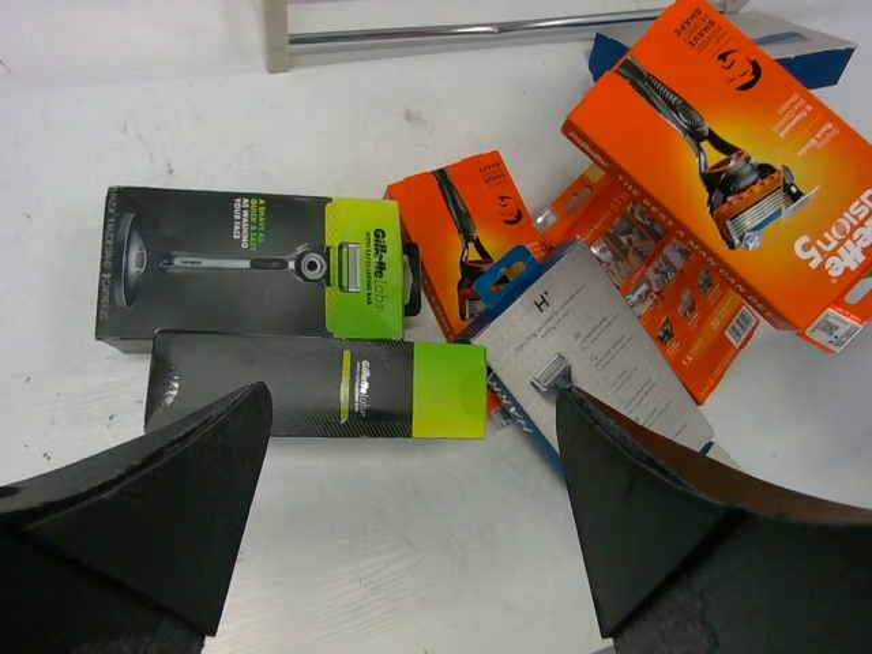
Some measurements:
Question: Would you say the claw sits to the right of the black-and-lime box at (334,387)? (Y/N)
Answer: Y

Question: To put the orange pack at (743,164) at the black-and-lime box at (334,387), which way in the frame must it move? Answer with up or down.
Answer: down

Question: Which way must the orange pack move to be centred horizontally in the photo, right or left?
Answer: left

